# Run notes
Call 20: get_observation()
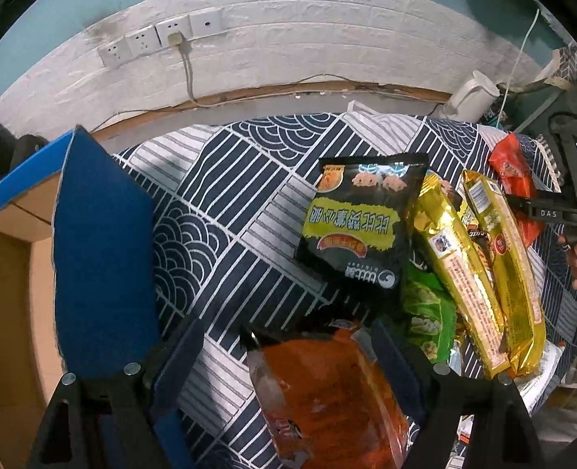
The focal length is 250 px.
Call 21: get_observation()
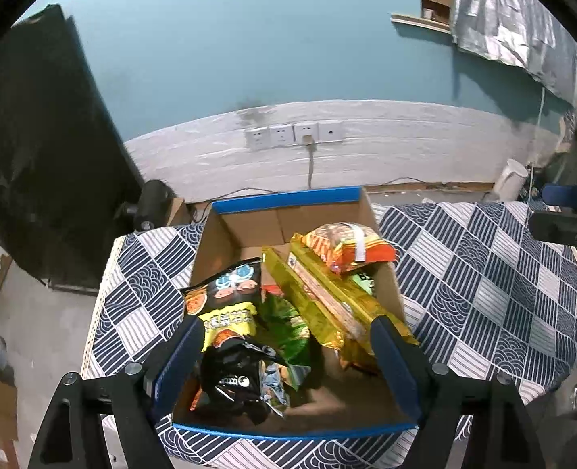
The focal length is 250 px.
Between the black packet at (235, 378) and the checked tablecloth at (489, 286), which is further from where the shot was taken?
checked tablecloth

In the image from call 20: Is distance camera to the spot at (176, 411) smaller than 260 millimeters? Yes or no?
Yes

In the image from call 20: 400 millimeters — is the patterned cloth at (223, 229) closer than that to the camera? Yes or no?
Yes

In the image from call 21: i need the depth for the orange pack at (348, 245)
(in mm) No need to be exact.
247

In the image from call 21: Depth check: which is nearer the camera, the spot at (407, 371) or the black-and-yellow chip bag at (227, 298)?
spot at (407, 371)

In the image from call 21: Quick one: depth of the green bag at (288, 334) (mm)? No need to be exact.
261

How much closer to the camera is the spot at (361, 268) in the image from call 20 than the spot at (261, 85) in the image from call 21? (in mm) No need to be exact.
550

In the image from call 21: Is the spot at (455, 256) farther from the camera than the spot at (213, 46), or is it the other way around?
spot at (213, 46)

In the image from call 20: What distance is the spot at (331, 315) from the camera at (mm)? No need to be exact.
148

